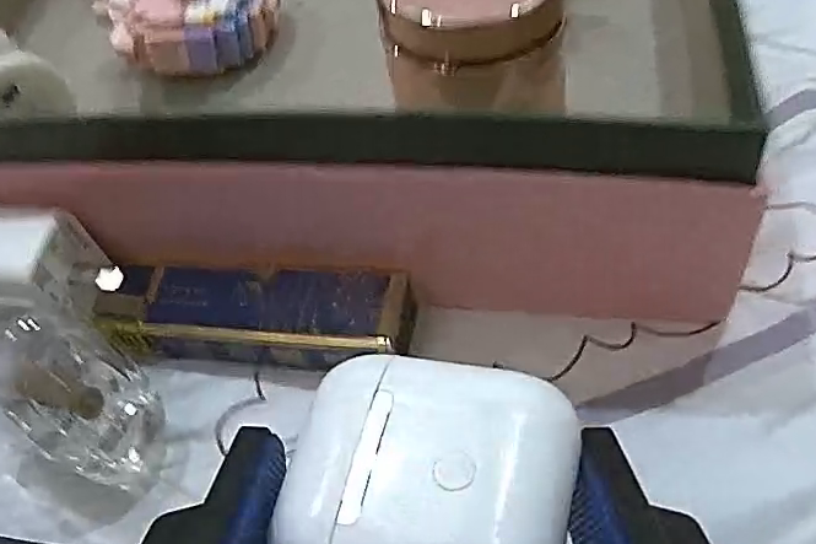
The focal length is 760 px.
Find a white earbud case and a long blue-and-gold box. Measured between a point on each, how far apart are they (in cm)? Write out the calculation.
White earbud case: at (423, 500), depth ≈ 10.0 cm
Long blue-and-gold box: at (276, 310), depth ≈ 17.1 cm
Offset in the image plane ≈ 4.0 cm
Depth offset = 17.1 - 10.0 = 7.1 cm
Total distance = √(offset in the image plane² + depth offset²) = √(4.0² + 7.1²) = 8.1 cm
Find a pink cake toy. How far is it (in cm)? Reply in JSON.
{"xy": [196, 9], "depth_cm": 22.2}
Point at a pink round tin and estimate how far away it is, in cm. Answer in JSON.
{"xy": [473, 9], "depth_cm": 15.8}
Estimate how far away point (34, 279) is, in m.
0.158
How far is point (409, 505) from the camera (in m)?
0.100
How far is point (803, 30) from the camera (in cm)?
22.0
